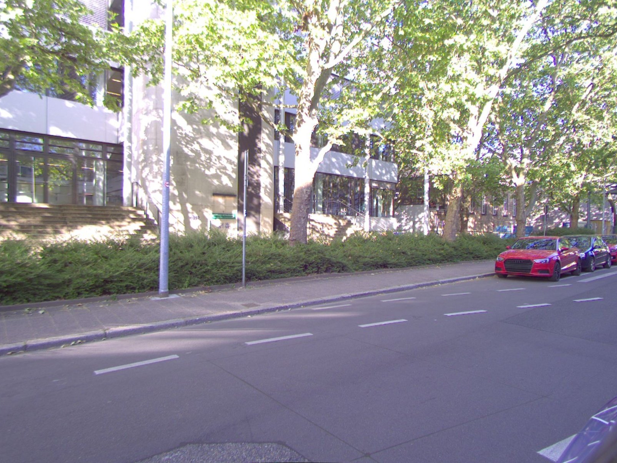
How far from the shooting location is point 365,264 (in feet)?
41.5

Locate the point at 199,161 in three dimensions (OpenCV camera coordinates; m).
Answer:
(-4.93, -3.06, 17.07)

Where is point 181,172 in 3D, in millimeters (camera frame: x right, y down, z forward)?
(-5559, -2496, 16555)

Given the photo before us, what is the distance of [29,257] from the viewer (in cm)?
711

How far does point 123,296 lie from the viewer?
7.54 metres

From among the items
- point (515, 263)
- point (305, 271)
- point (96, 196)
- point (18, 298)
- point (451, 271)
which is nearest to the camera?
point (18, 298)

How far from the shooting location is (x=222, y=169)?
17.9 meters

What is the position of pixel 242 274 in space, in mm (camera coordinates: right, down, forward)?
(-1637, 1019, 9456)

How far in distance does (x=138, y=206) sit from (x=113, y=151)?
7.38 m

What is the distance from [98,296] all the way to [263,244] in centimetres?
475

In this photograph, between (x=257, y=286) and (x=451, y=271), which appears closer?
(x=257, y=286)

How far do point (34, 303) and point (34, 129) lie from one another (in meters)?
14.0

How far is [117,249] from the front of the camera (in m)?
8.84

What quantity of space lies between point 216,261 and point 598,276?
1280 cm

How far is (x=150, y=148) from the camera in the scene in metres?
16.3

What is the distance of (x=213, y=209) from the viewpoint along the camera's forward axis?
57.6 ft

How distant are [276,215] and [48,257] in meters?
14.1

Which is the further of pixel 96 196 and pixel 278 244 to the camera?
pixel 96 196

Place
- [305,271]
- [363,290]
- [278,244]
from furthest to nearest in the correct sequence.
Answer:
[278,244] → [305,271] → [363,290]

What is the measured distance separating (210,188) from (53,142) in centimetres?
1129

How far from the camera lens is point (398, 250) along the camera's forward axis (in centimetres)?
1449

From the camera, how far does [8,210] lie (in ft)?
41.4

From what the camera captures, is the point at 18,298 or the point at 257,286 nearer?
the point at 18,298
